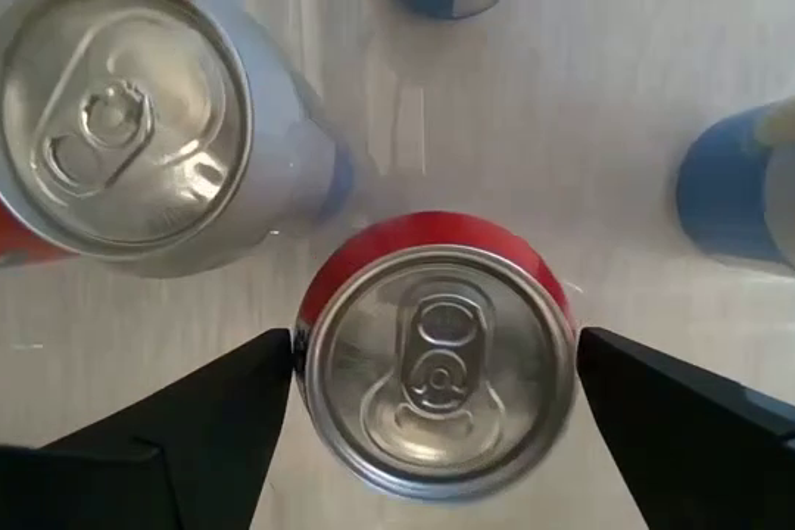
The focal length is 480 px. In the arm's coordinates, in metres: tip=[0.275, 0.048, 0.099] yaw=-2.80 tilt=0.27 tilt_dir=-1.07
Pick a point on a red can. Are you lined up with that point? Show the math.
Red can: at (435, 362)
Where the gripper would land: (440, 347)
Offset right in the picture ≈ -0.002 m
Offset up in the picture ≈ 0.001 m
Picture right, in the arm's axes = (cos(yaw), sin(yaw)) = (cos(-2.80), sin(-2.80)) = (-0.942, -0.335)
Picture up, in the arm's axes = (-sin(yaw), cos(yaw)) = (0.335, -0.942)
Move = offset right × picture right + offset up × picture up = -0.002 × (-0.942, -0.335) + 0.001 × (0.335, -0.942) = (0.002, 0.000) m
New position = tip + move = (0.275, 0.048) + (0.002, 0.000) = (0.277, 0.048) m
Distance to move = √(0.002² + 0.000²) = 0.002 m
Lined up (within 0.02 m)? 0.002 < 0.02, so yes
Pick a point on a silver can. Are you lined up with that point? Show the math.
Silver can: at (122, 125)
Where the gripper would land: (440, 347)
Offset right in the picture ≈ -0.063 m
Offset up in the picture ≈ 0.047 m
Picture right, in the arm's axes = (cos(yaw), sin(yaw)) = (cos(-2.80), sin(-2.80)) = (-0.942, -0.335)
Picture up, in the arm's axes = (-sin(yaw), cos(yaw)) = (0.335, -0.942)
Move = offset right × picture right + offset up × picture up = -0.063 × (-0.942, -0.335) + 0.047 × (0.335, -0.942) = (0.075, -0.023) m
New position = tip + move = (0.275, 0.048) + (0.075, -0.023) = (0.350, 0.025) m
Distance to move = √(0.075² + (-0.023)²) = 0.078 m
Lined up (within 0.02 m)? 0.078 ≥ 0.02, so no
